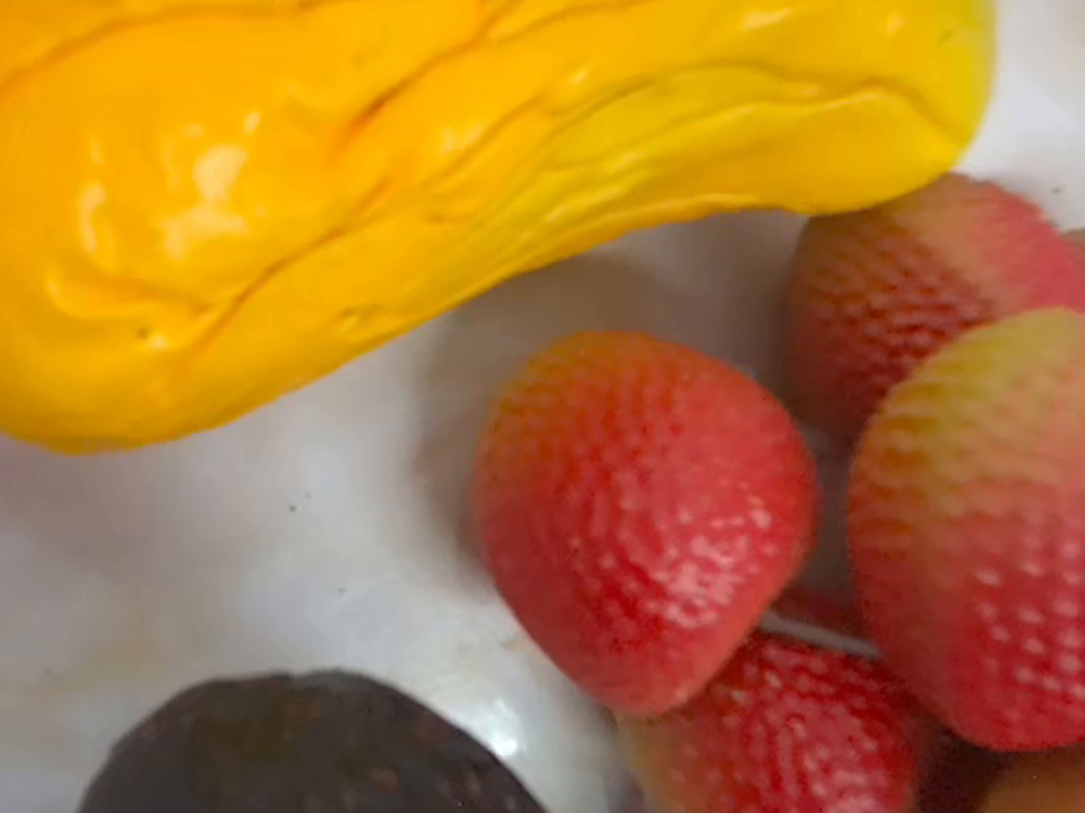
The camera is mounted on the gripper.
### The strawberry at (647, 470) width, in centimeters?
3.5 cm

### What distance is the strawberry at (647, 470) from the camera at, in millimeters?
112 mm

